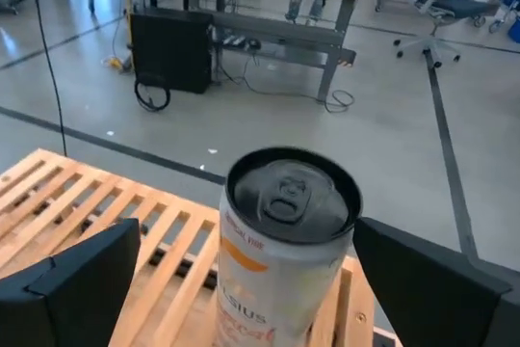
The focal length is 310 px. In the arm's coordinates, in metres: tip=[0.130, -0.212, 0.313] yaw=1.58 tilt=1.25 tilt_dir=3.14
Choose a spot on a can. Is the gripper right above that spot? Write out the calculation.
Can: pixel (291, 205)
Going straight down, the gripper lands at: (248, 253)
Error right in the picture ≈ 0.017 m
Error up in the picture ≈ 0.015 m
Picture right, in the arm's axes = (cos(yaw), sin(yaw)) = (cos(1.58), sin(1.58)) = (-0.009, 1.000)
Picture up, in the arm's axes = (-sin(yaw), cos(yaw)) = (-1.000, -0.009)
Move = error right · picture right + error up · picture up = 0.017 · (-0.009, 1.000) + 0.015 · (-1.000, -0.009) = (-0.015, 0.017) m
Goal = tip + move = (0.130, -0.212) + (-0.015, 0.017) = (0.115, -0.195) m
Length of the move = √((-0.015)² + 0.017²) = 0.023 m
Lined up (within 0.02 m)? 0.023 ≥ 0.02, so no
